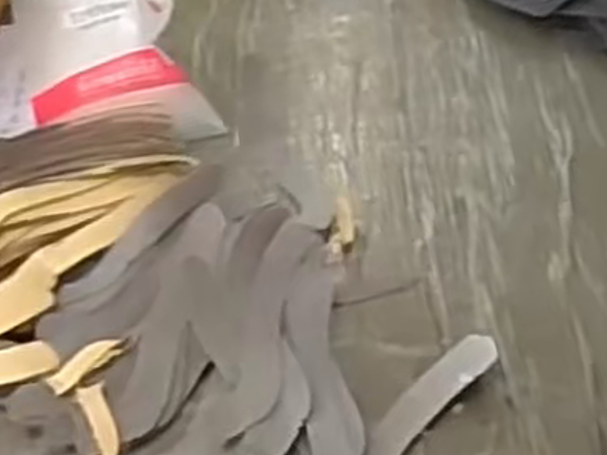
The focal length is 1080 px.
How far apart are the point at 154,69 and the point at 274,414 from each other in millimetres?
261

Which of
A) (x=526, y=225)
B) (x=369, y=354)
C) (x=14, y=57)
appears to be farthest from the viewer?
(x=14, y=57)

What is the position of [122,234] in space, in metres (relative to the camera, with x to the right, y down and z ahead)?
(-0.104, 0.004, 0.610)

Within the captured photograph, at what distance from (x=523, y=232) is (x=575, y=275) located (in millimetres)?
39

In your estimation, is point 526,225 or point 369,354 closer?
point 369,354

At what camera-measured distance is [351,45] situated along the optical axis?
0.771 m

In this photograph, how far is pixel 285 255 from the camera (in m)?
0.594

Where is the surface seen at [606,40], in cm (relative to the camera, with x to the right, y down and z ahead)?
(21.2, -13.2, 77.2)

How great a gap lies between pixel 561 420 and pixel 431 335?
77 mm

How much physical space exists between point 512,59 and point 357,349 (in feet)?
0.939

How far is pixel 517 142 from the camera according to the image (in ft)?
2.323

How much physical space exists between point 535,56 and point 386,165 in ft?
0.551

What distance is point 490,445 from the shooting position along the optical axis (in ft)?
1.816

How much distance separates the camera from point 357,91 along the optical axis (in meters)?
0.736

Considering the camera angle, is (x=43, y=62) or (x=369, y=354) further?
(x=43, y=62)

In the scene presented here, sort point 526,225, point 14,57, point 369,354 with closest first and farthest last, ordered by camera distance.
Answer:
point 369,354, point 526,225, point 14,57

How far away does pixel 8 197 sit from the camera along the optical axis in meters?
0.604

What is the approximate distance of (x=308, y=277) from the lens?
592mm

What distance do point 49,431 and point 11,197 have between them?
144 millimetres

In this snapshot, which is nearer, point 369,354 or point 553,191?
point 369,354

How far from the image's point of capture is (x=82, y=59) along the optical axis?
68.2cm

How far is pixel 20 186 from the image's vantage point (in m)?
0.611

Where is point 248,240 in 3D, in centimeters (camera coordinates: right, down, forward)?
(-3.1, 0.7, 59.0)
